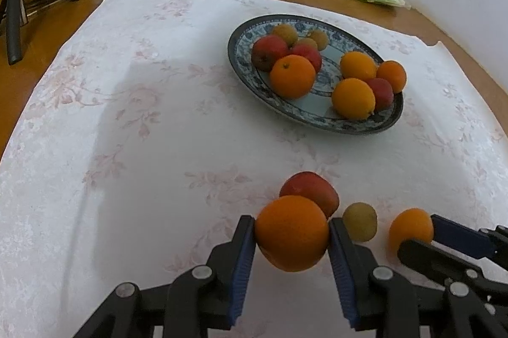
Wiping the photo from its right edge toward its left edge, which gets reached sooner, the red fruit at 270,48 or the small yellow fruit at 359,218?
the small yellow fruit

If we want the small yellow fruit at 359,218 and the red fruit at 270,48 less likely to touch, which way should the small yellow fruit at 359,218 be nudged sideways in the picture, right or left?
right

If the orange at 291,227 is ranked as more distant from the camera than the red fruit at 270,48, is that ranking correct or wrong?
wrong

